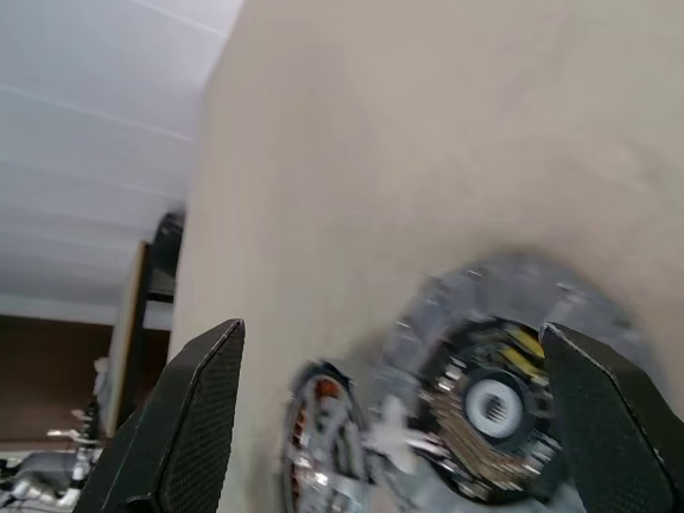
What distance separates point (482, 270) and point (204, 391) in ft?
0.366

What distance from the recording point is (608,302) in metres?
0.133

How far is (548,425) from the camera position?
12.7 centimetres

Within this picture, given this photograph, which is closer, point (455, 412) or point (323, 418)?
point (455, 412)

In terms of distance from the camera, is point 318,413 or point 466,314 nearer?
point 466,314

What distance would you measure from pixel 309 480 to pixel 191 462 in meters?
0.163

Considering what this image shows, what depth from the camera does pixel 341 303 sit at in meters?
0.275

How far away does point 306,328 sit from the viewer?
1.019 ft

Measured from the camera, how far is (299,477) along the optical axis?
0.224 metres

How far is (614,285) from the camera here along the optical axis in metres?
0.138

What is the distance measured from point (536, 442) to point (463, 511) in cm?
3.3

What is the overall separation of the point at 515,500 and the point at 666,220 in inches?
3.48

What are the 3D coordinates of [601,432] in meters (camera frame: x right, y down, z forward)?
(0.044, 0.030, 0.078)

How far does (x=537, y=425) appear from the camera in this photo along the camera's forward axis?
130 mm

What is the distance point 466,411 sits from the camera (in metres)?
0.152

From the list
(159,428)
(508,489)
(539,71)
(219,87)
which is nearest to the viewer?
(159,428)

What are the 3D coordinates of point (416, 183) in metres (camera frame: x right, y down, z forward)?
(0.037, -0.036, 0.234)

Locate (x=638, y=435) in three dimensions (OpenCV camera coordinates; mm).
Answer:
(44, 27, 69)

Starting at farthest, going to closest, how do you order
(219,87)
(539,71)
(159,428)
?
(219,87) → (539,71) → (159,428)

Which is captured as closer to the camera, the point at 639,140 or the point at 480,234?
the point at 639,140

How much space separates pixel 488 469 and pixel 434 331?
50 mm

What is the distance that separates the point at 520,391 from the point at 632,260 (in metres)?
0.050

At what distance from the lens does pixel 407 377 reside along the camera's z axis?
0.569 feet
